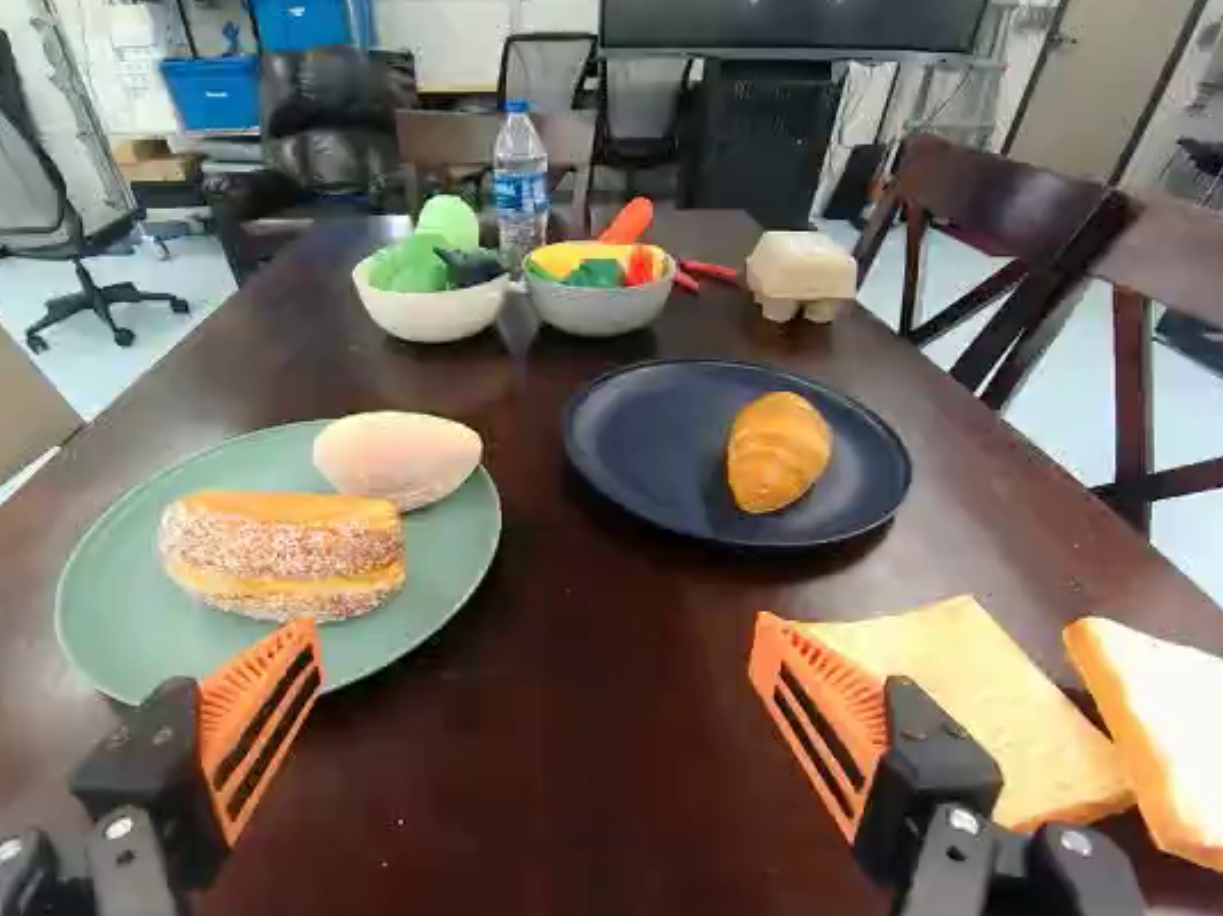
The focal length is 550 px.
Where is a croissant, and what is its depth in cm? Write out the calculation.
Pixel: (777, 461)
Opposite edges: (727, 452), (830, 452)
Span in pixels = 830 - 727 = 103 px
True span ≈ 6.9 cm
Depth = focal length · true span / span in pixels = 550 · 6.9 / 103 = 36.8 cm
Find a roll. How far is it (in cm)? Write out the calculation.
Pixel: (264, 557)
Opposite edges: (160, 552), (403, 561)
Span in pixels = √((403 - 160)² + (561 - 552)²) = 243 px
True span ≈ 12.7 cm
Depth = focal length · true span / span in pixels = 550 · 12.7 / 243 = 28.7 cm
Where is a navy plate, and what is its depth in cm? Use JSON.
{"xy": [644, 431], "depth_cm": 44.4}
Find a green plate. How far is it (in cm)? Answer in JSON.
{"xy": [131, 628], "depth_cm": 29.6}
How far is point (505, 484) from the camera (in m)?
0.402
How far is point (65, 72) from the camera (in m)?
2.979
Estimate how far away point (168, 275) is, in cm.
314.1
